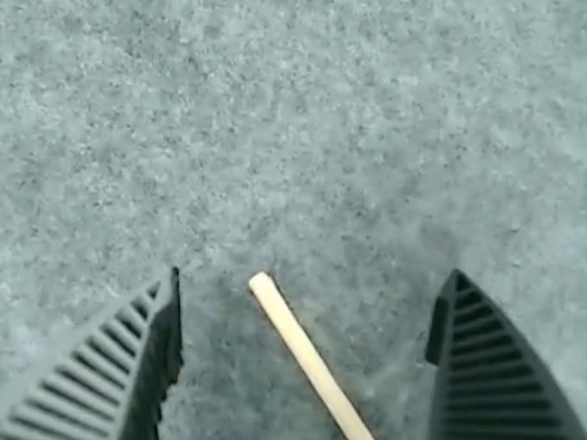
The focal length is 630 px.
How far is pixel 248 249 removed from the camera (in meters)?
0.167

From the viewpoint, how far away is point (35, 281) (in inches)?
5.90

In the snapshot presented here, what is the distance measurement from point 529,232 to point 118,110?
0.123 meters

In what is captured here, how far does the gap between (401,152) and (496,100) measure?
3.7cm

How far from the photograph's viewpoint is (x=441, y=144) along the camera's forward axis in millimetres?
190

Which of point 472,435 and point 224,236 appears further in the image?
point 224,236

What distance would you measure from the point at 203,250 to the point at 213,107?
40mm

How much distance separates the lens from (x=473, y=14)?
0.203 metres

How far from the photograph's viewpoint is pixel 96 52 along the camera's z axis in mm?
166

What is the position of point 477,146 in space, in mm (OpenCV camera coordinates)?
(55, -22, 194)

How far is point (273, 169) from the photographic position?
6.82 inches

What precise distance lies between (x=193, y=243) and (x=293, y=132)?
4.2 cm

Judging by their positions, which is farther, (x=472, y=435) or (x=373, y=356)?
(x=373, y=356)

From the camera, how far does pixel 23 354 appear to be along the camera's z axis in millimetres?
146

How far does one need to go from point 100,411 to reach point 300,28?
0.421ft

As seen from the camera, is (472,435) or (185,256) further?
(185,256)

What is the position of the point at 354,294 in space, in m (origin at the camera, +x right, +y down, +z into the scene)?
(0.016, 0.020, 0.172)

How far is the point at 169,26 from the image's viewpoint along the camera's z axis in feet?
0.566

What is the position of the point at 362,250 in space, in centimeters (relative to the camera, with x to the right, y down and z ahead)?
(1.9, 0.8, 17.6)

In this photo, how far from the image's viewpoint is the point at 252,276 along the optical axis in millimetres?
166

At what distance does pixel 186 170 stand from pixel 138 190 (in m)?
0.014
